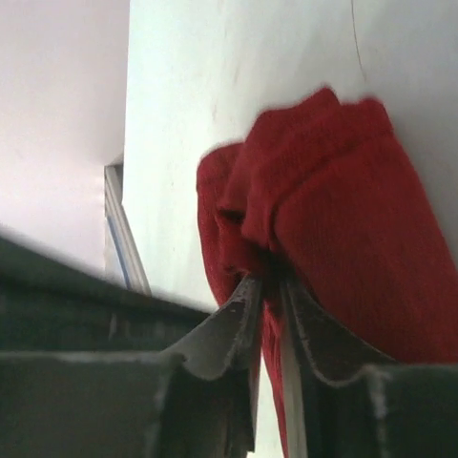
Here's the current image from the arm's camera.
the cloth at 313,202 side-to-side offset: 1.0 centimetres right.
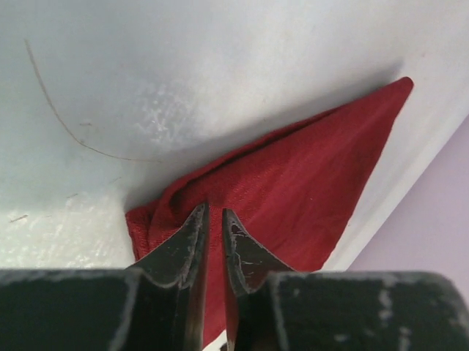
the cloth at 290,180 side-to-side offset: 4.8 centimetres right.
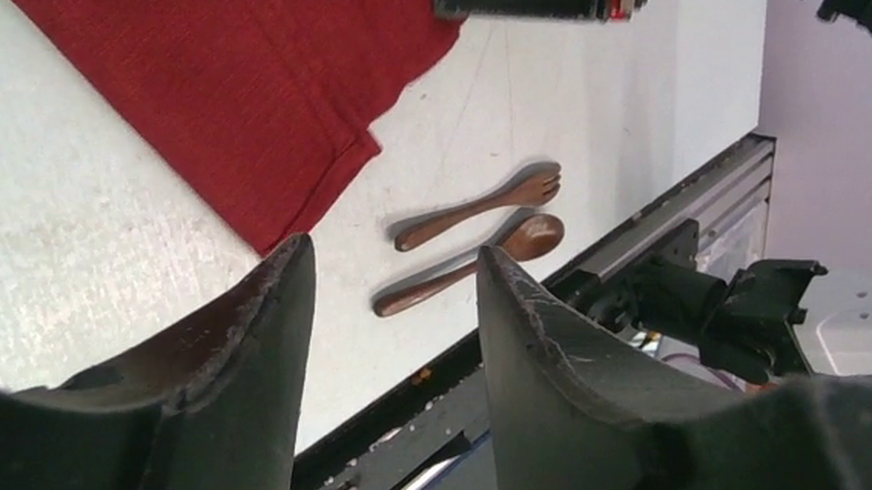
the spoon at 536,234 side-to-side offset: 9.4 centimetres right.
